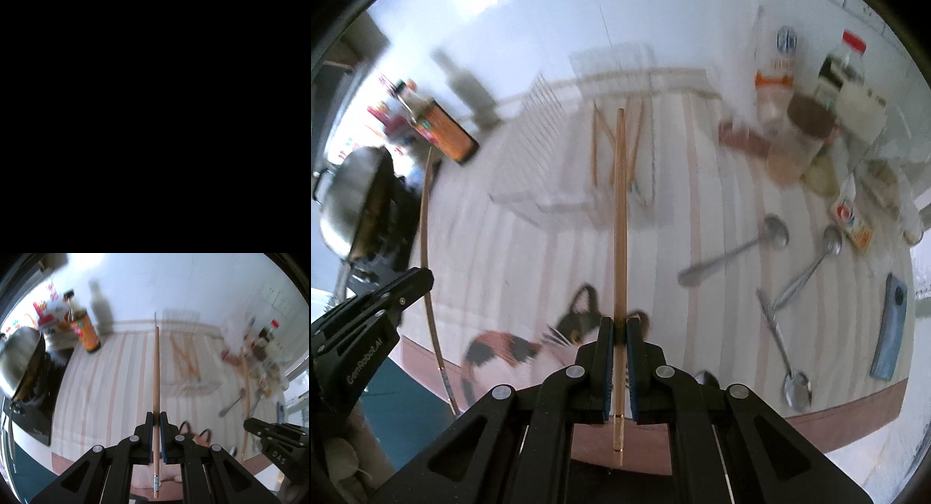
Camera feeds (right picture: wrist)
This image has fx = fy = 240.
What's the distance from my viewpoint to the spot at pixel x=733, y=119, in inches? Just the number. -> 9.6
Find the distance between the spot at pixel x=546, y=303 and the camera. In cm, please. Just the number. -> 27.6
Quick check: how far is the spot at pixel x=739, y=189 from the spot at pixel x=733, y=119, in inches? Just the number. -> 3.9
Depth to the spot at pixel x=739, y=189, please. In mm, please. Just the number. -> 259
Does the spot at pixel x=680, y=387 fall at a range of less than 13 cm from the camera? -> Yes
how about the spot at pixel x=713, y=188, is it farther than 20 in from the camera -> No
